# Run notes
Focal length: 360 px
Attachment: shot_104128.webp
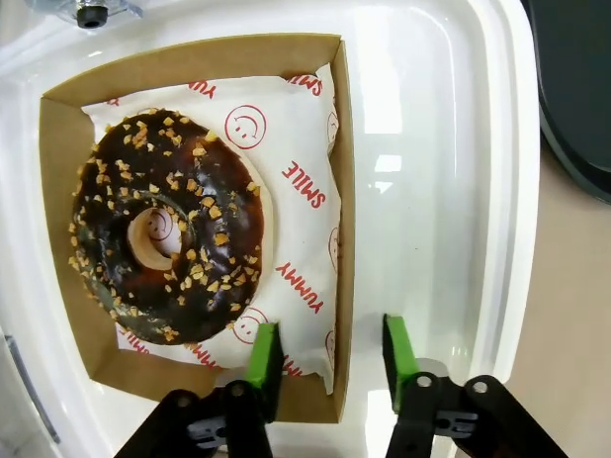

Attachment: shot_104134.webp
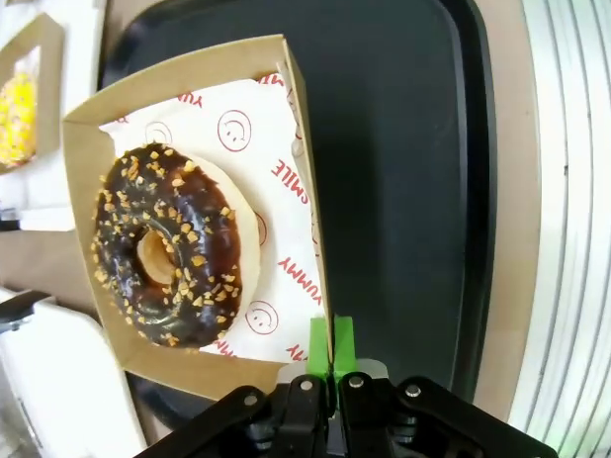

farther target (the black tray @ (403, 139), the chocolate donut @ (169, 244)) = The black tray
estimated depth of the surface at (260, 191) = 15.5 centimeters
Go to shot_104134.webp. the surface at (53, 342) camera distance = 30.8 centimeters
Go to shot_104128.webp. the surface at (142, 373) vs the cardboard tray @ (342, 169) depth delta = 3.3 centimeters
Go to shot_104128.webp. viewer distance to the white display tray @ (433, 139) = 13.0 centimeters
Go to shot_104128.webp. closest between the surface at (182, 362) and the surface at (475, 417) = The surface at (475, 417)
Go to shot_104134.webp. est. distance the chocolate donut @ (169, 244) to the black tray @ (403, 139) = 13.1 centimeters
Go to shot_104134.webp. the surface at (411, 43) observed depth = 17.7 centimeters
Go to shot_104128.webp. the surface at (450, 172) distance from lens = 13.2 centimeters
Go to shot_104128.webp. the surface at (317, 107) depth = 13.2 centimeters
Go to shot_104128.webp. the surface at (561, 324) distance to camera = 14.4 centimeters
